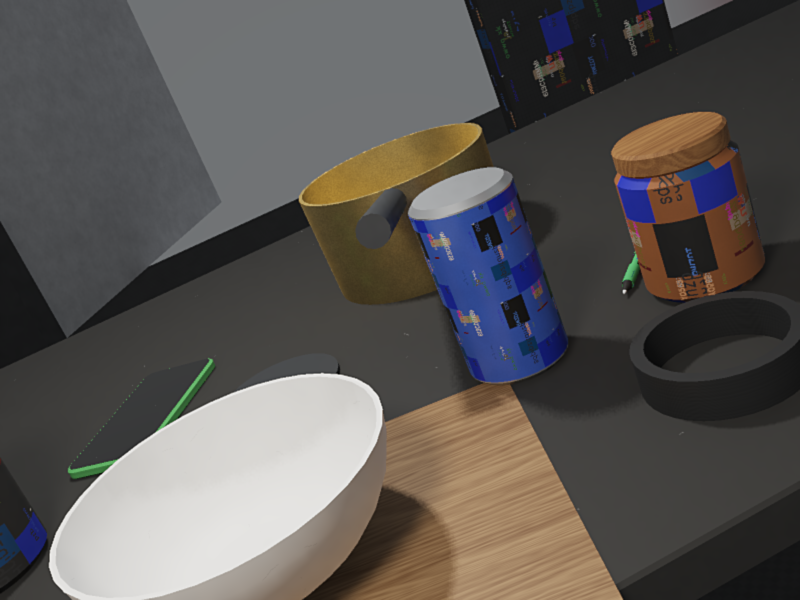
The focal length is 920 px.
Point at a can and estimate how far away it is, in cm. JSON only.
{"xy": [490, 276], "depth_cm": 53.3}
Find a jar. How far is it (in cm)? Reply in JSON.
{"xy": [688, 207], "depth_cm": 54.2}
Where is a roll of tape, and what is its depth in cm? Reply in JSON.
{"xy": [722, 386], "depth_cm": 44.9}
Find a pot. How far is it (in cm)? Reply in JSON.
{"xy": [375, 172], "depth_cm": 88.0}
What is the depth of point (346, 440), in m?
0.516
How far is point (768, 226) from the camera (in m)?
0.633
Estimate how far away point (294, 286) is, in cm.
90.0
